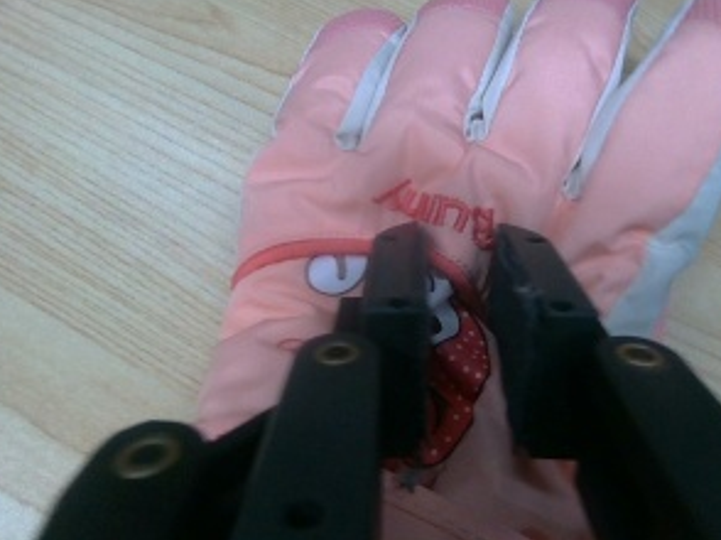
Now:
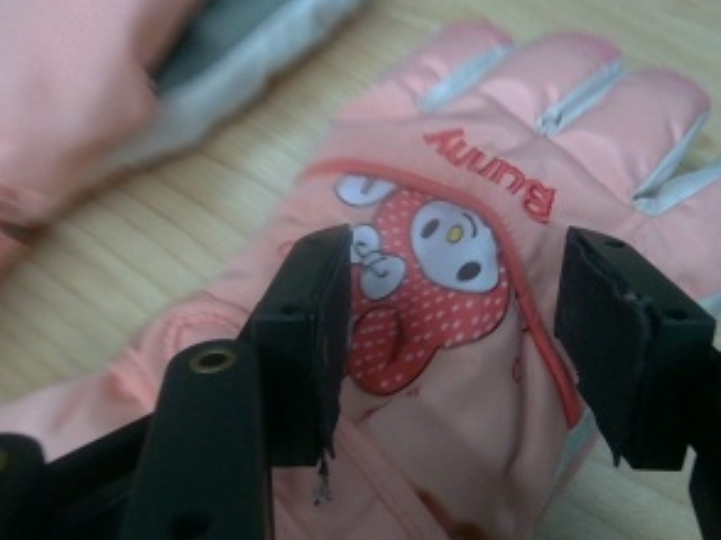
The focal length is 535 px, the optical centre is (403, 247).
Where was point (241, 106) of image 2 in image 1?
out of view
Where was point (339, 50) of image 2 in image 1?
out of view
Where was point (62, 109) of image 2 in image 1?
out of view
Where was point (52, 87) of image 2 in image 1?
out of view
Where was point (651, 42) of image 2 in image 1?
out of view
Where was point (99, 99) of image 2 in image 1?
out of view
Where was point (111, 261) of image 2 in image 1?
out of view
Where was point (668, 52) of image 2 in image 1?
out of view
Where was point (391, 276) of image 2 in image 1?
out of view
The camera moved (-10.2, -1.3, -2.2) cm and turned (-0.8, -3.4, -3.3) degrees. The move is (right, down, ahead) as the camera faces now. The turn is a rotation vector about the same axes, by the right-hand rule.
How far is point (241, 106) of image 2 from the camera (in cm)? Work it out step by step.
Same point in image 1: out of view, so can't triangulate
Estimated depth ≈ 16.2 cm
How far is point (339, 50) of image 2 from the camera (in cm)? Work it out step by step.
Same point in image 1: out of view, so can't triangulate
Estimated depth ≈ 17.7 cm
